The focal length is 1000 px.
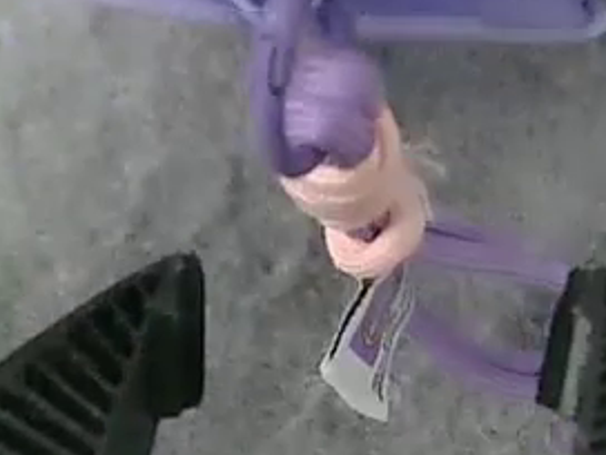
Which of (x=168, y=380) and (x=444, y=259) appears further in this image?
(x=444, y=259)

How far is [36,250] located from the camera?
27.5cm

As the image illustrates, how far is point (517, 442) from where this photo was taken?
23.4 cm

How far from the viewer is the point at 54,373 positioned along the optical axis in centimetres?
10.7

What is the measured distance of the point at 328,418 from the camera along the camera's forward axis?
0.244 metres

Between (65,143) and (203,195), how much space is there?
4.6 cm

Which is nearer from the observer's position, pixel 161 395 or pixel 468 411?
pixel 161 395

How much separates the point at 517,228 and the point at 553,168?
0.019 metres

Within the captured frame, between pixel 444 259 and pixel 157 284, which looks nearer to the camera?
pixel 157 284

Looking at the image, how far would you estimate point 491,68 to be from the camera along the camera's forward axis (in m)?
0.268

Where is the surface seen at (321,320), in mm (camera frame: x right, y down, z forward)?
(5, 23, 252)

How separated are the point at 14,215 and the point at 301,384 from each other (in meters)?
0.095

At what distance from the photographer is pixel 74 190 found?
27.9cm

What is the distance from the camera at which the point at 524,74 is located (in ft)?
0.872

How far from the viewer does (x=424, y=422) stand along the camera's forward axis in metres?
0.240

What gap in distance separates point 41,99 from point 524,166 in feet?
0.459

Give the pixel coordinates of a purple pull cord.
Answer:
(328, 101)

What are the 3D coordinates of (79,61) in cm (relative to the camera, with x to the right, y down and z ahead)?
(-6.7, -4.9, 29.5)
